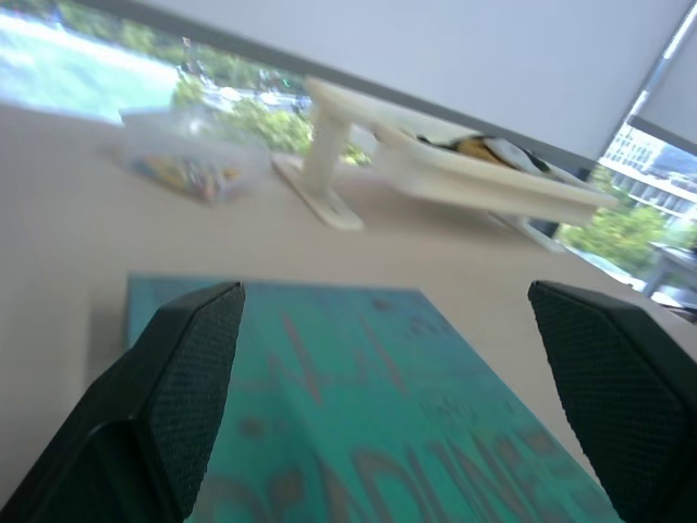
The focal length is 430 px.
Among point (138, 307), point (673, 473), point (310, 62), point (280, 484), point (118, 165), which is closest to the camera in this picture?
point (673, 473)

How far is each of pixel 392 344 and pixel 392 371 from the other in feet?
0.062

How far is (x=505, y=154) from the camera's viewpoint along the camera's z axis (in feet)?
1.566

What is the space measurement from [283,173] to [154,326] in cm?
41.3

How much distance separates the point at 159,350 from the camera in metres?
0.067

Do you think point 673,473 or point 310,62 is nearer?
point 673,473

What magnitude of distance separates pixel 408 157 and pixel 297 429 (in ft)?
0.869

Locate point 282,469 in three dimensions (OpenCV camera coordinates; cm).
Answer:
(-2.0, 6.2, 12.9)

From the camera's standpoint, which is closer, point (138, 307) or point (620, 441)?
point (620, 441)

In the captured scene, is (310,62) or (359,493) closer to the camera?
(359,493)

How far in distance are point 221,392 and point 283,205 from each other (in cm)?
32.8

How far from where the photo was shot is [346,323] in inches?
8.29

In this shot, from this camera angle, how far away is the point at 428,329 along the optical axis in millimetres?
231

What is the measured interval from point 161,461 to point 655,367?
0.075 meters

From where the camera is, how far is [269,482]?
0.124 meters

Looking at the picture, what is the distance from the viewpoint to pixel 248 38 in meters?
0.602

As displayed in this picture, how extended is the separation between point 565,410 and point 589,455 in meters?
0.010

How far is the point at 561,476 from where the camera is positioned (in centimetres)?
16.5

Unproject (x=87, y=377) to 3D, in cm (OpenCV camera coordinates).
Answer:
(-10.5, 4.6, 17.0)

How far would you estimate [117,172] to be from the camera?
1.147 feet

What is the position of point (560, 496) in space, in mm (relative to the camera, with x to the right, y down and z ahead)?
(78, 86, 156)

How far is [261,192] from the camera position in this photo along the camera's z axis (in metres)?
0.414

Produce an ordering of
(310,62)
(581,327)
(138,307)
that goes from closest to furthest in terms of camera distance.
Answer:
(581,327), (138,307), (310,62)
